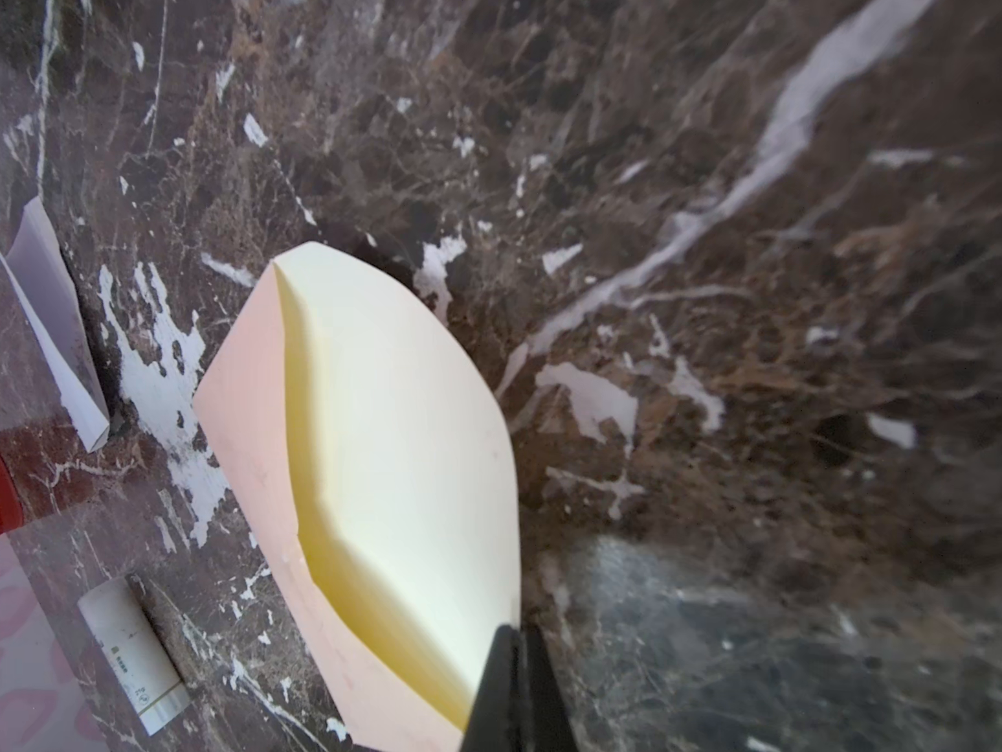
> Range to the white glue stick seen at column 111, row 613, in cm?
29.0 centimeters
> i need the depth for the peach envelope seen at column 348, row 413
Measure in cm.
14.0 centimeters
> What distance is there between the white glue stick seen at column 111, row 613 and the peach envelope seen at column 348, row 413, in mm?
298 millimeters
